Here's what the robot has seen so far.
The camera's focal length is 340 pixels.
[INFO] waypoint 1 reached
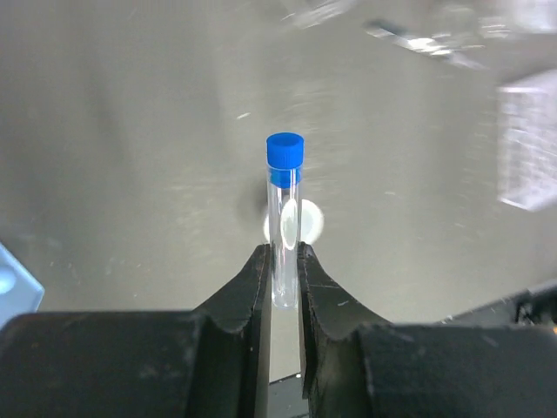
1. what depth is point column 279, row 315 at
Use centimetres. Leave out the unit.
35.0
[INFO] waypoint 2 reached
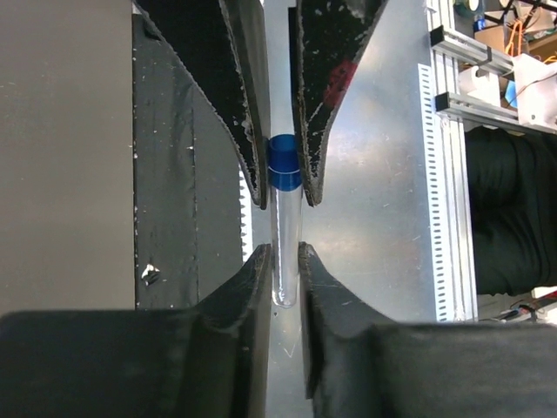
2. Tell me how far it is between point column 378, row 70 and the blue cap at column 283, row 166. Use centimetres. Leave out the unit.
50.8
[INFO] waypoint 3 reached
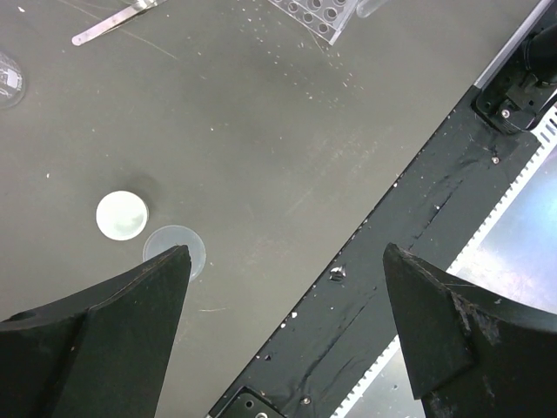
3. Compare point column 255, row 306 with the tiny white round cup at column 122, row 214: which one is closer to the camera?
tiny white round cup at column 122, row 214
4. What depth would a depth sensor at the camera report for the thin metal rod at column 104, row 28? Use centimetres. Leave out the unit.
33.6
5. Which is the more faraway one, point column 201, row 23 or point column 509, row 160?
point column 509, row 160
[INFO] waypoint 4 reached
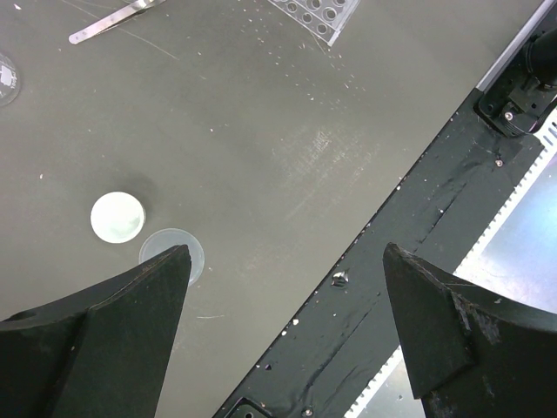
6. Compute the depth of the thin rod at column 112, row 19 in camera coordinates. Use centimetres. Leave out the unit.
33.1
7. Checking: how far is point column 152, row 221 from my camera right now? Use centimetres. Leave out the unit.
34.2
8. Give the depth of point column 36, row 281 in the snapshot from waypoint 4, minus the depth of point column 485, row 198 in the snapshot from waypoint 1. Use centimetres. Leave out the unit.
-7.2
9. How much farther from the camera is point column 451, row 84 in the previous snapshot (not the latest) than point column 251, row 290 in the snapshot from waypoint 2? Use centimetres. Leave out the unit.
30.0
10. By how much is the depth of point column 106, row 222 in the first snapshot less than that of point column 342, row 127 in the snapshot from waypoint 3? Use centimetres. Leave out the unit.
11.1
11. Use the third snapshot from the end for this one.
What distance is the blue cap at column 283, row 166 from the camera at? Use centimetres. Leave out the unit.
10.7
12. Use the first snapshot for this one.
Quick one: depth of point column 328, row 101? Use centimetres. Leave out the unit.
29.7
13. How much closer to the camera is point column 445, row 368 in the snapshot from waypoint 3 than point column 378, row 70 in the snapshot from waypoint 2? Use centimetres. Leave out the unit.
45.4
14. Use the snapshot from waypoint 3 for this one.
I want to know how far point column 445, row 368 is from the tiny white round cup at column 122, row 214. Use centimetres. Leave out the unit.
30.2
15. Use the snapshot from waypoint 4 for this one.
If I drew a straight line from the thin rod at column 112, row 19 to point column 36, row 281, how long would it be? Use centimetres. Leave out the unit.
26.7
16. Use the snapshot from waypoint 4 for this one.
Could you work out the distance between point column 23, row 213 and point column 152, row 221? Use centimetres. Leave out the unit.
12.1
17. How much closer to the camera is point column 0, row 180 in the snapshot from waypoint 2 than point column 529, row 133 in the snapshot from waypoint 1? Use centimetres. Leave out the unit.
10.5
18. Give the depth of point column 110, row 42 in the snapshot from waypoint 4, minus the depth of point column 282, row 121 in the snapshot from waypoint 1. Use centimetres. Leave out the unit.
4.3
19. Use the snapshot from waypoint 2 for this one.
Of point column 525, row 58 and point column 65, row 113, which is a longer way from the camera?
point column 525, row 58
